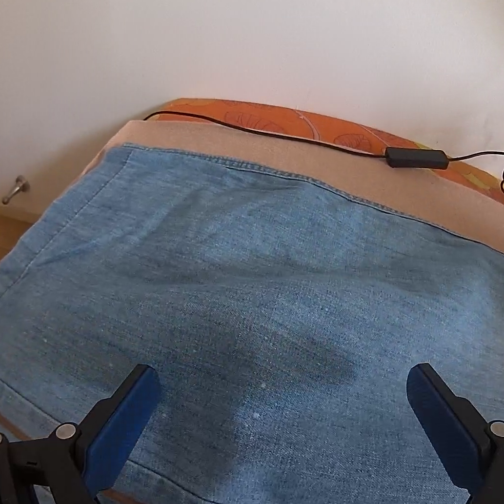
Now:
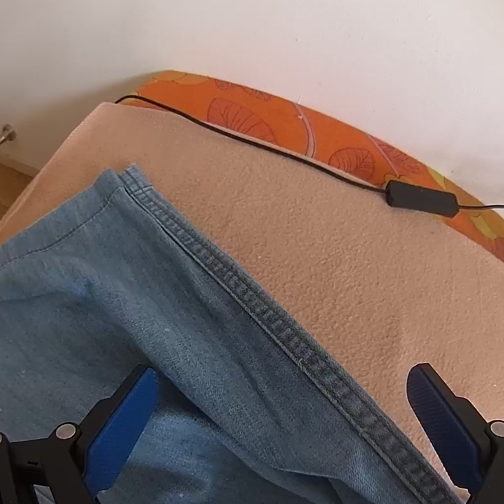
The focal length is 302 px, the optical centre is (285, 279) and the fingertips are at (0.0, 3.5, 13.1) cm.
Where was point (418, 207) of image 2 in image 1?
[415, 164]
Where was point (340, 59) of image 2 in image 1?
[324, 65]
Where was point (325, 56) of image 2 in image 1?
[312, 65]
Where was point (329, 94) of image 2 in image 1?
[321, 96]
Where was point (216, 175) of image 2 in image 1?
[246, 155]
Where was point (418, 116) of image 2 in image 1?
[397, 100]
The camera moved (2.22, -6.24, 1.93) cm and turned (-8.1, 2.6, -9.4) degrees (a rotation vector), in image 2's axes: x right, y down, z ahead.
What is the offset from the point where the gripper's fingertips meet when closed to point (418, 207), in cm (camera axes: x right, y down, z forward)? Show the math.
Match in image 1: (415, 164)
Lens distortion: too large to triangulate
Depth ≈ 20.9 cm
Right of the camera ≈ 10.1 cm
Down from the camera ≈ -5.5 cm
From the fingertips = (right, down, depth) - fingertips = (10.1, -5.5, 20.9) - (0.0, 3.5, 13.1) = (10.1, -9.0, 7.8) cm
Would closing now pinch that exact spot? no
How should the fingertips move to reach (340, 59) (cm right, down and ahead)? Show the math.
Match in image 1: (324, 65)
Lens distortion: too large to triangulate
Depth ≈ 22.0 cm
Right of the camera ≈ 5.1 cm
Down from the camera ≈ -20.1 cm
From the fingertips = (right, down, depth) - fingertips = (5.1, -20.1, 22.0) - (0.0, 3.5, 13.1) = (5.1, -23.6, 8.9) cm
Would closing now pinch that exact spot? no
